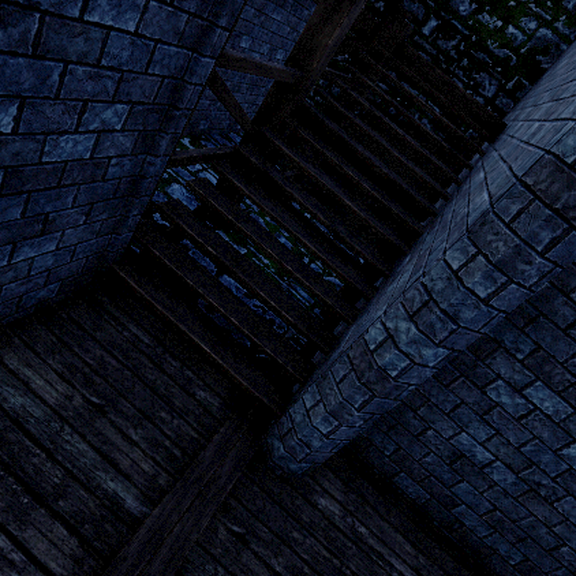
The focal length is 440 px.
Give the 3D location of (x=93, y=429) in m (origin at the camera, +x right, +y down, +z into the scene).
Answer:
(-1.34, 0.98, 2.89)

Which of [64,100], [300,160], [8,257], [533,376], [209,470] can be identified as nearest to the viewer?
[64,100]

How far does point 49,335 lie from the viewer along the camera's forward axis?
3.23 m

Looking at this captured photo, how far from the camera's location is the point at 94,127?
8.23 ft

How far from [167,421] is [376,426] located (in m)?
1.92

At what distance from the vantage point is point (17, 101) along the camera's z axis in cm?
197

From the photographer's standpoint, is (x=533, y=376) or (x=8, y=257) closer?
(x=8, y=257)

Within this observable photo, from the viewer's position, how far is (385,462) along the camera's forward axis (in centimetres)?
411

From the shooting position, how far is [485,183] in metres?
3.69

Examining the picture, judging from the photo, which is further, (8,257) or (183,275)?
(183,275)

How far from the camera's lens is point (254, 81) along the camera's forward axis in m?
8.48

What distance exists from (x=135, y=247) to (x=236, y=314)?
149 centimetres

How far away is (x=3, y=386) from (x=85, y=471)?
30.6 inches

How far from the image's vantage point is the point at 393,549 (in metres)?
3.66

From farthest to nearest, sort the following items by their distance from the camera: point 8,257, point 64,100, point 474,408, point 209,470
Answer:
1. point 474,408
2. point 209,470
3. point 8,257
4. point 64,100

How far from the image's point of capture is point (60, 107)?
7.22 ft

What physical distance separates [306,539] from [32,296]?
275 cm

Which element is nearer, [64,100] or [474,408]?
[64,100]

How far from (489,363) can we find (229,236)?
3700 millimetres

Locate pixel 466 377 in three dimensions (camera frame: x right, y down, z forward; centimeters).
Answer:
(144, 74, 357)

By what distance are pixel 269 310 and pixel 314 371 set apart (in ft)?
4.86

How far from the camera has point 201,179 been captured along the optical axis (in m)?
4.57

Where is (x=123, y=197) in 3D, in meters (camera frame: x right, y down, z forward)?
(-1.24, -0.67, 3.27)
